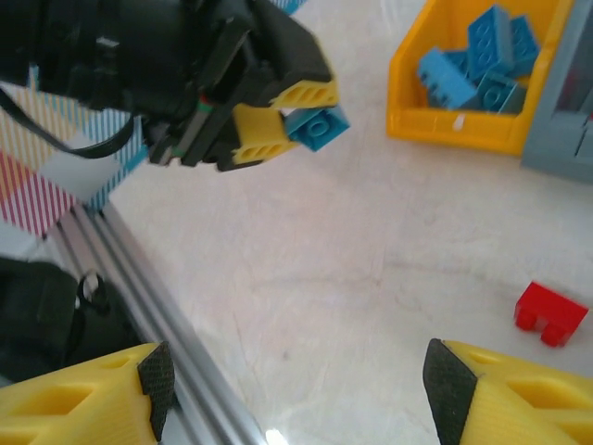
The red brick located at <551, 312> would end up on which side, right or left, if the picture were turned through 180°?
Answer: Left.
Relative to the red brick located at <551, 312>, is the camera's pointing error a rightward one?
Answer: No.
